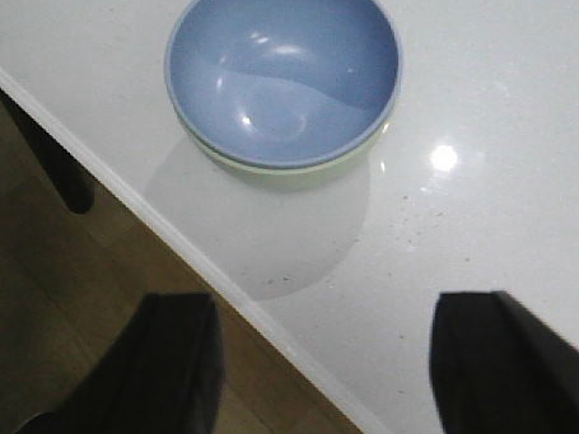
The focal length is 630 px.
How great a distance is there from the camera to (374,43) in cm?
37.1

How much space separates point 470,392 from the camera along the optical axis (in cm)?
8.7

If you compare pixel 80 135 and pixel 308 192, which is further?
pixel 80 135

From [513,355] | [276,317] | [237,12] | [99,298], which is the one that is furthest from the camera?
[99,298]

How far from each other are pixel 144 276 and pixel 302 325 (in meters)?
0.886

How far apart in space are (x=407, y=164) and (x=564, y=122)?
0.111m

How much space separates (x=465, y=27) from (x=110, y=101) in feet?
0.851

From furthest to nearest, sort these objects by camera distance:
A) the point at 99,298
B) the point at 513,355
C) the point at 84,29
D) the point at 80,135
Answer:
the point at 99,298 → the point at 84,29 → the point at 80,135 → the point at 513,355

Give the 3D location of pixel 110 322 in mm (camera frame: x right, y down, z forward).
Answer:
(-321, 188, 1159)

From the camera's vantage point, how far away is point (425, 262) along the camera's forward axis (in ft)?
1.207

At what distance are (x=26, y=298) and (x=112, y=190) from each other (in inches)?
34.85

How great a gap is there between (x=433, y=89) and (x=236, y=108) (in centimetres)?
13.7

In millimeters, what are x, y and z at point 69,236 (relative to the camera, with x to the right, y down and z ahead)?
(-425, 35, 1240)

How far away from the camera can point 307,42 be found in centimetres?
40.3

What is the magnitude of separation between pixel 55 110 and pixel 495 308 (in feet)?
1.275

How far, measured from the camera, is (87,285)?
1192 millimetres

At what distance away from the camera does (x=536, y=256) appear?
14.47 inches

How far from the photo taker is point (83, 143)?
0.416 m

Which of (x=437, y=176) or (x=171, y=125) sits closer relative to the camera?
(x=437, y=176)

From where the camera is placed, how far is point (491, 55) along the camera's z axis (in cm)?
43.7

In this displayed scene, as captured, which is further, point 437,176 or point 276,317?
point 437,176

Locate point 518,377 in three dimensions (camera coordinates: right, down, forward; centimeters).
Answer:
(3.2, 2.2, 8.8)

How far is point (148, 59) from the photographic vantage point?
445 millimetres
